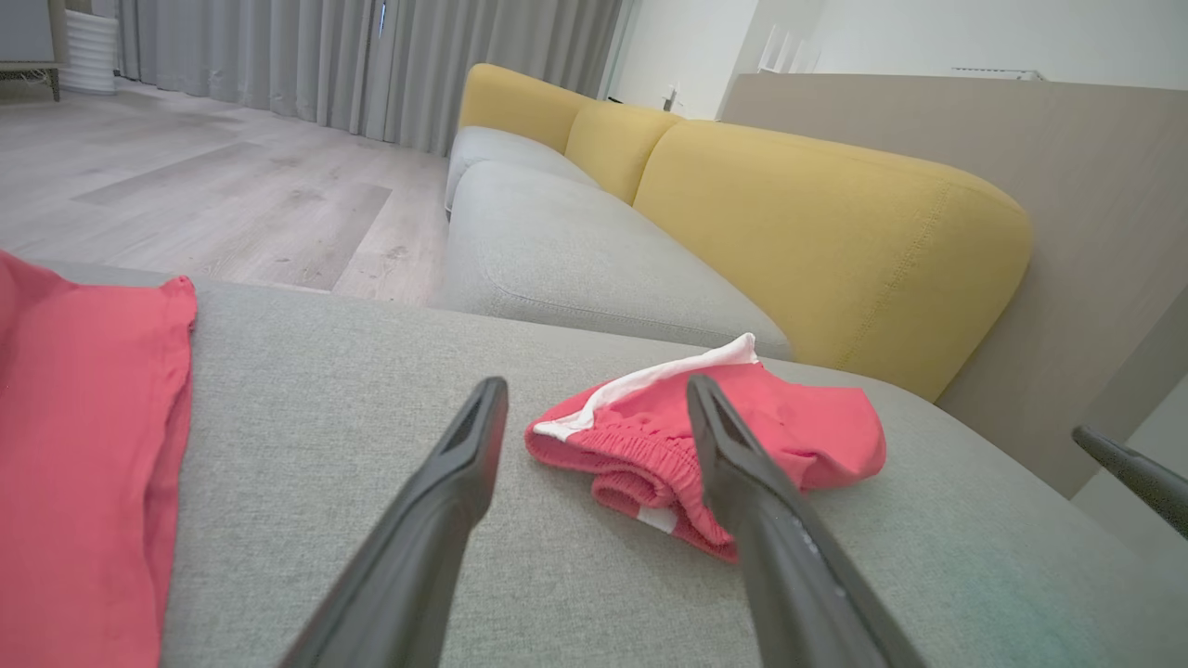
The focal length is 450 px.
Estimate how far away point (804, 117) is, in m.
1.359
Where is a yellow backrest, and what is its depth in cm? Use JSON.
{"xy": [872, 244], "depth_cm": 73.0}
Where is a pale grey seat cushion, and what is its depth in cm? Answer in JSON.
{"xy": [562, 261], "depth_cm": 69.6}
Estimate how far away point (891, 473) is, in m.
0.370
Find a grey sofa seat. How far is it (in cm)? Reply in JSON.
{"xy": [336, 377], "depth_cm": 26.9}
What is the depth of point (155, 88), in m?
2.549
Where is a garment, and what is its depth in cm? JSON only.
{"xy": [616, 432], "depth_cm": 22.7}
